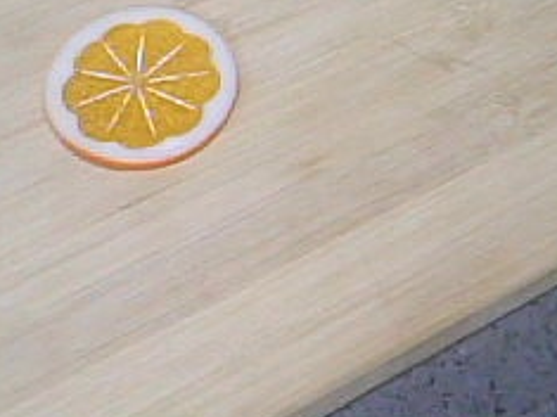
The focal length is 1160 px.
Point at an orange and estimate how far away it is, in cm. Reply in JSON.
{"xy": [145, 79], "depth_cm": 34.7}
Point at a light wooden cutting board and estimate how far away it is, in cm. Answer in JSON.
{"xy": [472, 107], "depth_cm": 34.3}
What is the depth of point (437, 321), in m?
0.30
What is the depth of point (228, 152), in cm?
33.6
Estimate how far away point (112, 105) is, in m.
0.34
